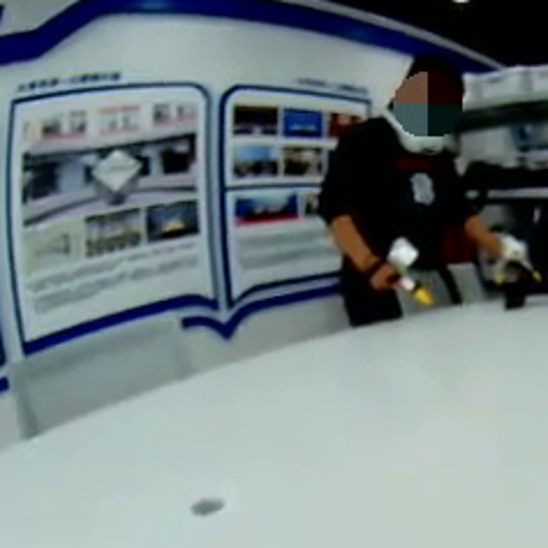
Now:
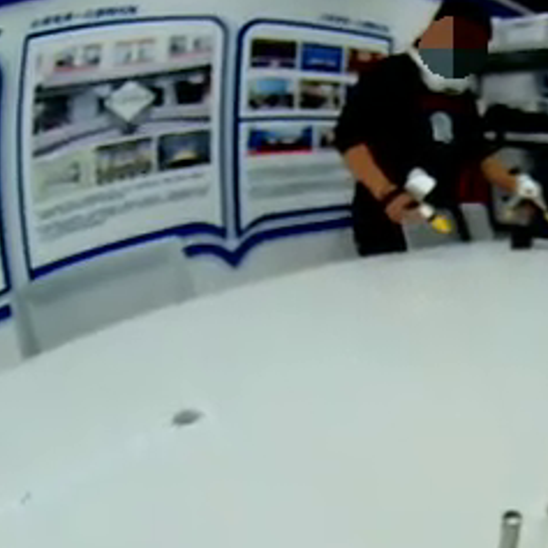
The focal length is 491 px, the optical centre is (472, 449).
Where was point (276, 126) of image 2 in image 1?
[261, 194]
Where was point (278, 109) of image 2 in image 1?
[263, 177]
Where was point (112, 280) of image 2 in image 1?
[111, 358]
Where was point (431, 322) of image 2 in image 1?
[440, 393]
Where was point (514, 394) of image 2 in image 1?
[537, 464]
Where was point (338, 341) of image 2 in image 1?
[351, 418]
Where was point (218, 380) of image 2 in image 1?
[234, 464]
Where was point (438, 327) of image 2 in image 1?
[448, 398]
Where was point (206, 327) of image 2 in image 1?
[212, 406]
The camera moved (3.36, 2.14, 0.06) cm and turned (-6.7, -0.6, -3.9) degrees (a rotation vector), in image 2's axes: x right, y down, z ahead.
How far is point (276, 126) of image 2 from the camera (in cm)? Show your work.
Same point in image 1: (261, 194)
Lens distortion: too large to triangulate
Depth: about 188.3 cm
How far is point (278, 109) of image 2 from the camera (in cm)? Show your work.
Same point in image 1: (263, 177)
Lens distortion: too large to triangulate
Depth: about 184.5 cm
